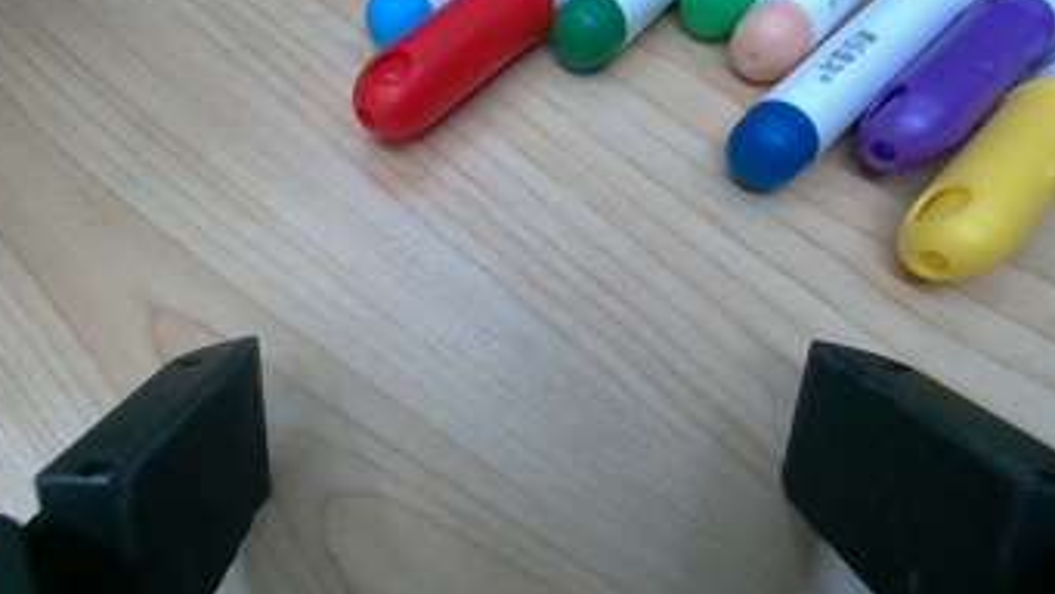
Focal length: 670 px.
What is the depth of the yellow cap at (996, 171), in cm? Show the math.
Real size ≈ 1.6 cm
Edge pixels: (965, 144), (1040, 209)
Apparent size = √((1040 − 965)² + (209 − 144)²) = 99 px
Distance = focal length × real size ÷ apparent size = 670 × 1.6 ÷ 99 = 10.8 cm
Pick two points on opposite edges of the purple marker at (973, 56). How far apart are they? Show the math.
Real size ≈ 1.7 cm
Edge pixels: (947, 28), (1006, 92)
Apparent size = √((1006 − 947)² + (92 − 28)²) = 87 px
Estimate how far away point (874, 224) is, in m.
0.124
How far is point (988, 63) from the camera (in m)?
0.122
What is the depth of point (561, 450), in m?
0.104
